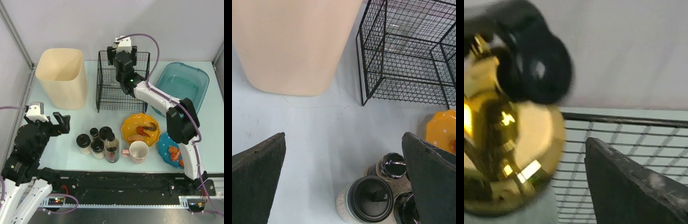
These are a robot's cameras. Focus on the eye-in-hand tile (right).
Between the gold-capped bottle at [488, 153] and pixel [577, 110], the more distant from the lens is pixel [577, 110].
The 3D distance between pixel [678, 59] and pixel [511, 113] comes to 13.8 inches.
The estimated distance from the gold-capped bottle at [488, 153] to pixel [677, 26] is 12.7 inches.
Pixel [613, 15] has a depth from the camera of 13.6 inches.
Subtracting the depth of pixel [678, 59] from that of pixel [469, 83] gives -12.8 inches.
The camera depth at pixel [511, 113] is 3.5 inches.
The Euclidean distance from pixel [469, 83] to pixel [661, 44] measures 13.1 inches.
